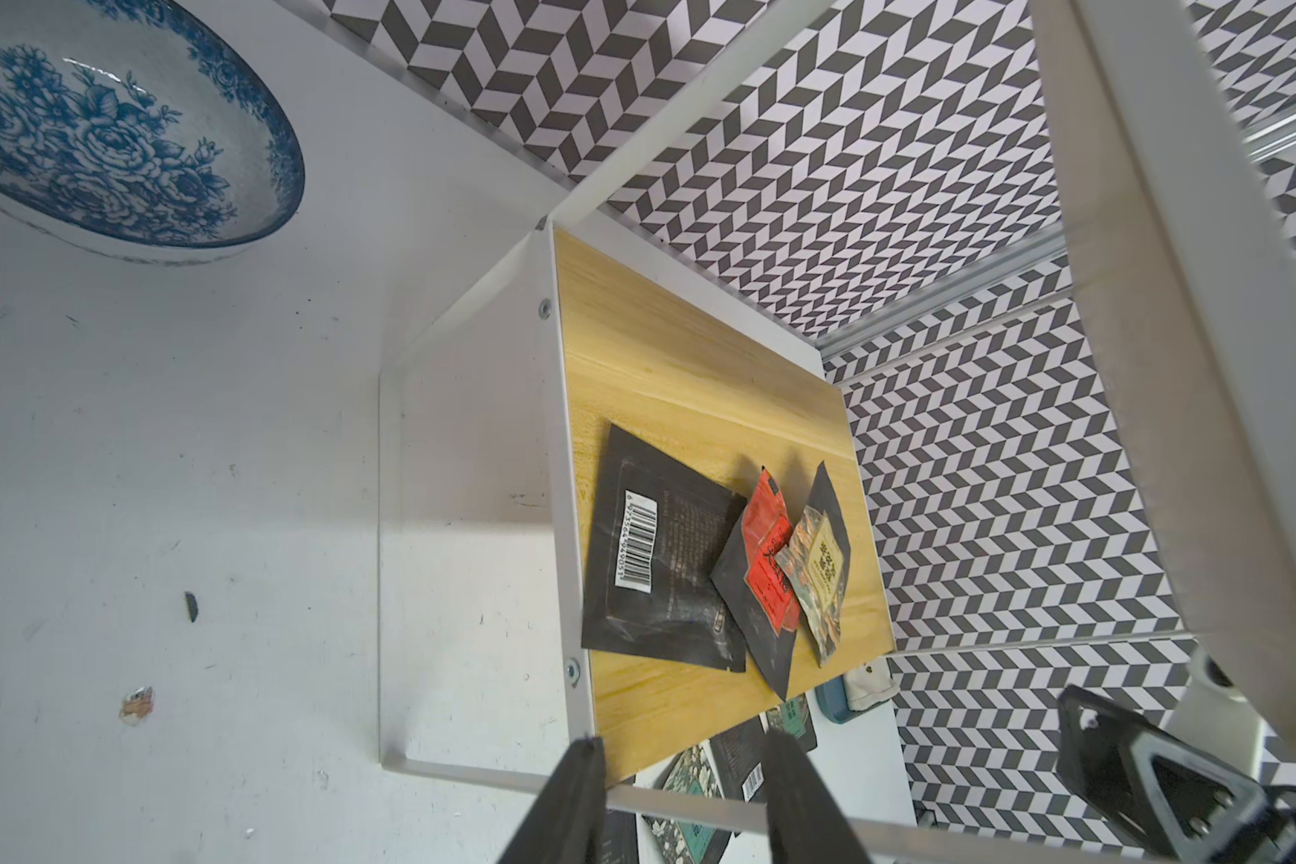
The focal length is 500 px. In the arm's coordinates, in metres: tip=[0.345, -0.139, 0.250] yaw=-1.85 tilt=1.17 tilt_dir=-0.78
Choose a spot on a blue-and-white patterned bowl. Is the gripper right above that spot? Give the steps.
Blue-and-white patterned bowl: at (97, 111)
Where the gripper would land: (290, 734)
Offset right in the image ≈ -0.146 m
Offset up in the image ≈ 0.227 m
Image right, in the arm's axes = (cos(yaw), sin(yaw)) = (cos(-1.85), sin(-1.85)) = (-0.276, -0.961)
Image up, in the arm's axes = (-sin(yaw), cos(yaw)) = (0.961, -0.276)
Move = offset right × image right + offset up × image up = -0.146 × (-0.276, -0.961) + 0.227 × (0.961, -0.276) = (0.258, 0.078) m
Target = tip + move = (0.345, -0.139) + (0.258, 0.078) = (0.603, -0.061) m
Distance to move = √(0.258² + 0.078²) = 0.270 m
Lined up (within 0.02 m)? 0.270 ≥ 0.02, so no
